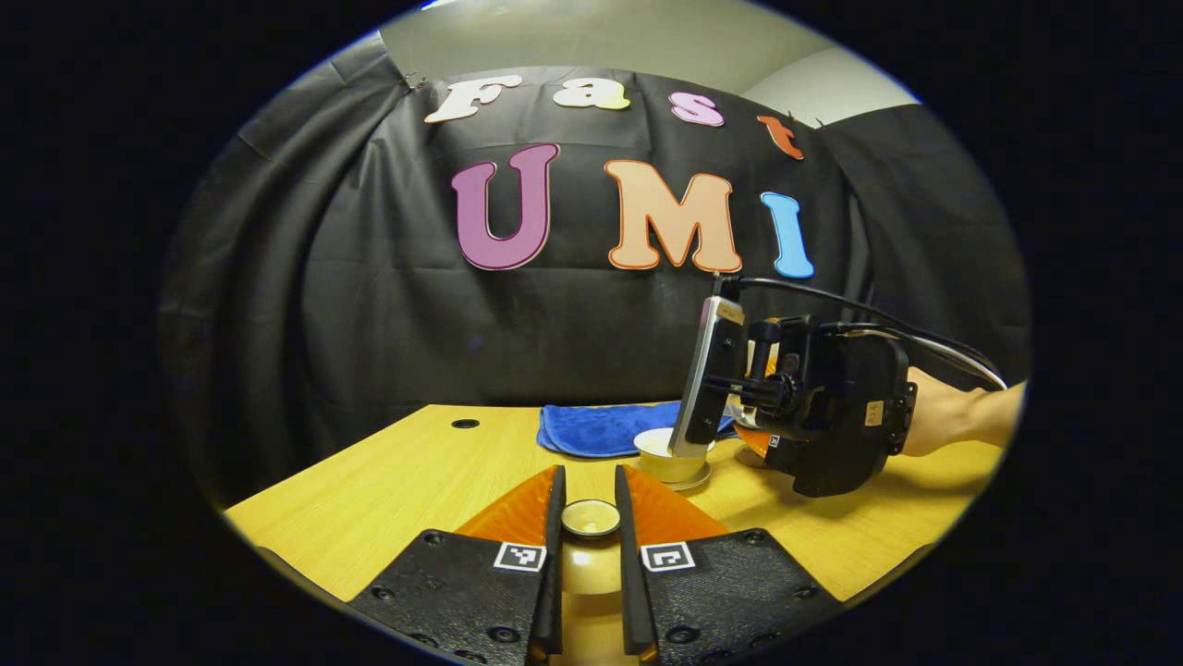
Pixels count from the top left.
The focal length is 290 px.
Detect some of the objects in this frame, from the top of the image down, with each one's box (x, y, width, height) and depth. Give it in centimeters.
1. purple letter U: [451, 143, 108, 127], 58.8 cm
2. orange letter M: [604, 160, 138, 113], 59.6 cm
3. blue letter I: [761, 192, 53, 86], 65.1 cm
4. blue towel: [537, 401, 197, 57], 40.5 cm

